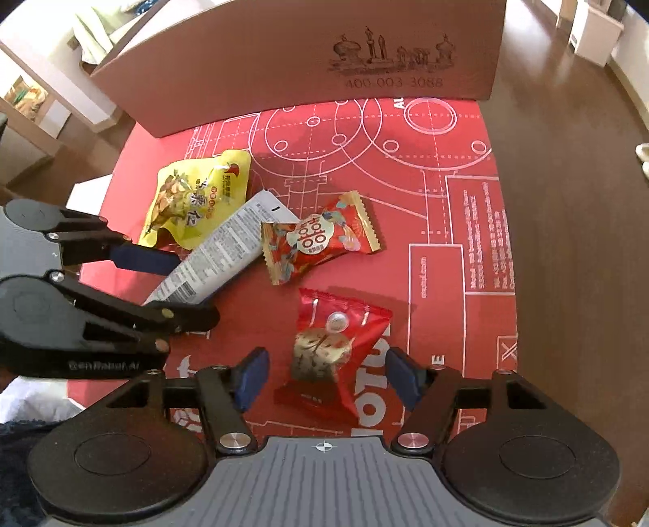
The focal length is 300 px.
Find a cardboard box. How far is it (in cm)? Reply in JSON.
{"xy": [242, 57], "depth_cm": 18.1}
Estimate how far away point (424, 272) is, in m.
0.175
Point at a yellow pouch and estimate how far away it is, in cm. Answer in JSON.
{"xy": [197, 194], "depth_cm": 21.5}
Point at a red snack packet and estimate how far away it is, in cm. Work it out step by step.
Pixel: (294, 247)
Opposite edges: (264, 255), (368, 219)
Span in the image = √((368 - 264)² + (255 - 219)²) = 110 px
Actual span ≈ 6.7 cm
Depth = focal length · actual span / span in the image = 300 · 6.7 / 110 = 18.3 cm
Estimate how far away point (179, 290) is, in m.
0.185
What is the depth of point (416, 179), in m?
0.192
